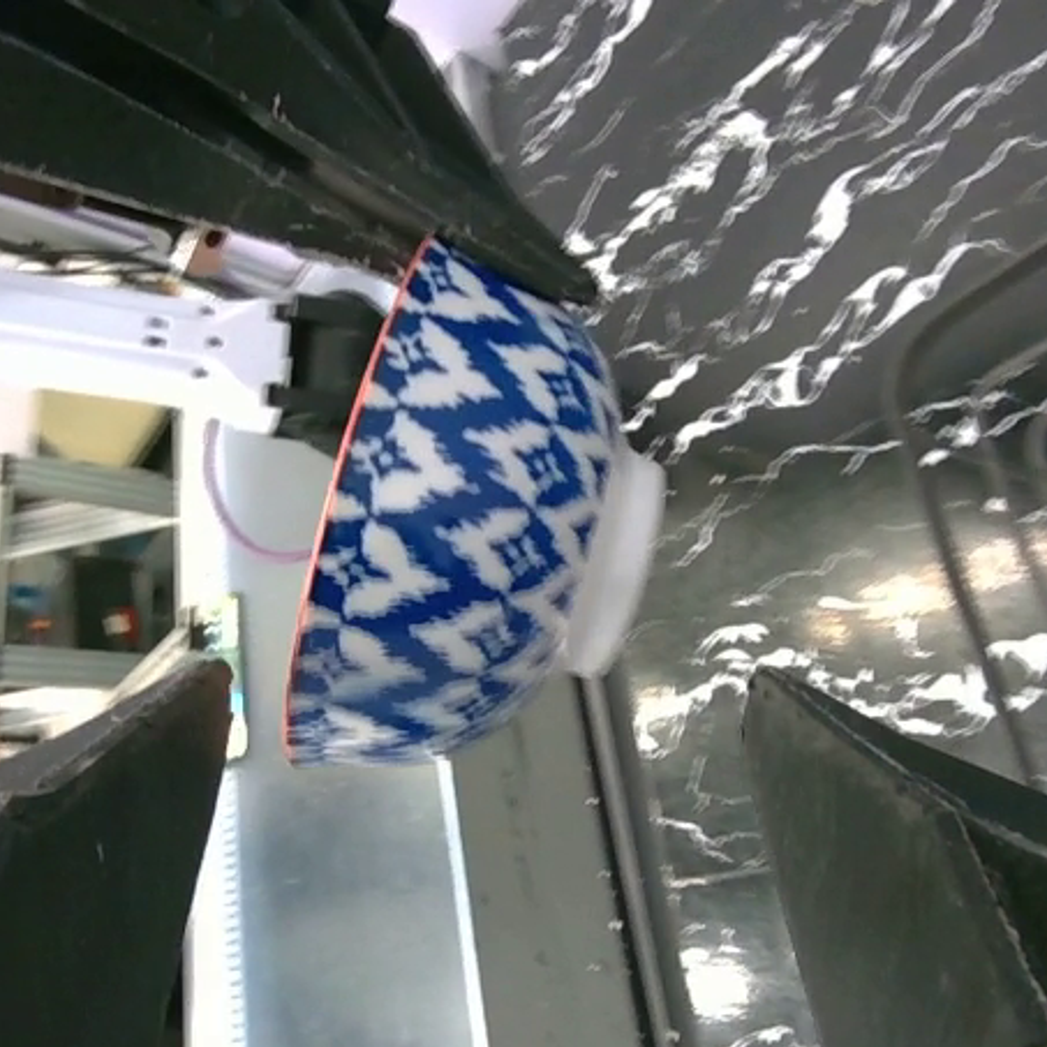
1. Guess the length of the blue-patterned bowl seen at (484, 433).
about 0.090m
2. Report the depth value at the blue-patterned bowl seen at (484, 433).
about 0.148m
